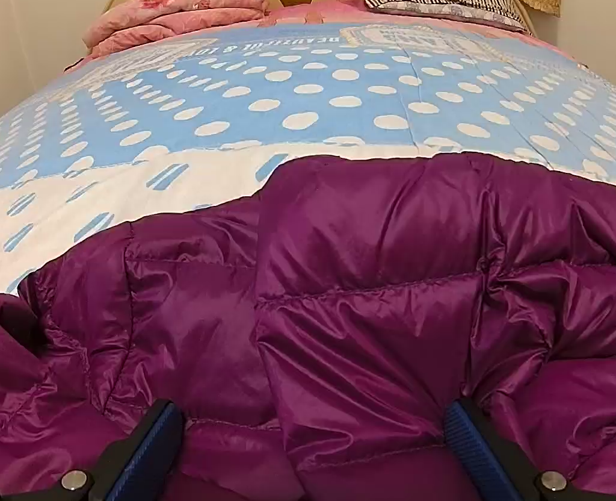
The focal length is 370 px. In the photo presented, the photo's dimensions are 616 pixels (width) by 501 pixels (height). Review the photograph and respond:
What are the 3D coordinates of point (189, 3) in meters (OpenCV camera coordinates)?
(-0.351, -0.757, 0.898)

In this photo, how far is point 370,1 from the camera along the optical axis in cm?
100.8

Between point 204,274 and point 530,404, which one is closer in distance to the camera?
point 530,404

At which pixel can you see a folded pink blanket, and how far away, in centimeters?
[181, 3], 89.3 centimeters

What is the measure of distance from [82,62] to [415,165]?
126.0 cm

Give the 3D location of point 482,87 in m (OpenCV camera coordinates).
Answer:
(0.204, -0.201, 0.379)

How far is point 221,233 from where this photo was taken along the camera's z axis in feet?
0.433

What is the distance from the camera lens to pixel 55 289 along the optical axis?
124 millimetres

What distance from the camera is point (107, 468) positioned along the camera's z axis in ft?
0.204

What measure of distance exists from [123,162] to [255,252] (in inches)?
8.06

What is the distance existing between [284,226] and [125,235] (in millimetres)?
67

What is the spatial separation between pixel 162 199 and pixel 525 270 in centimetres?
20.0

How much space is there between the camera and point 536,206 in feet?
0.341

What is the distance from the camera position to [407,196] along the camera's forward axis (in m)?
0.106

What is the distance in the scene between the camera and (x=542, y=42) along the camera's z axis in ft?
2.798

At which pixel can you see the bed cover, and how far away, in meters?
[307,90], 0.353 meters

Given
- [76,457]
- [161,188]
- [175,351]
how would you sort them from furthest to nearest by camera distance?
[161,188], [175,351], [76,457]

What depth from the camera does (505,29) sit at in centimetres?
97.3

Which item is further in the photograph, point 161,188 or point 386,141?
point 386,141
